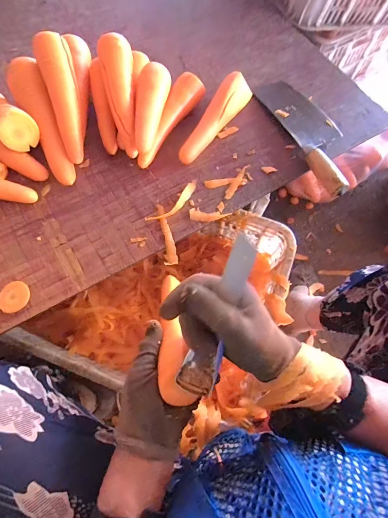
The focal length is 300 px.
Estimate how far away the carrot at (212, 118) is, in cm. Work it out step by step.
Edges: (245, 79), (179, 158)
True size ≈ 17.7 cm
Size in pixels = sqrt((245 - 179)^2 + (158 - 79)^2) = 103 px
Distance = focal length * true size / size in pixels = 300 * 17.7 / 103 = 51.6 cm
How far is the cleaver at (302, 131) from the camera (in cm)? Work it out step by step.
Edges: (270, 83), (348, 188)
True size ≈ 22.8 cm
Size in pixels = sqrt((348 - 270)^2 + (188 - 83)^2) = 131 px
Distance = focal length * true size / size in pixels = 300 * 22.8 / 131 = 52.2 cm
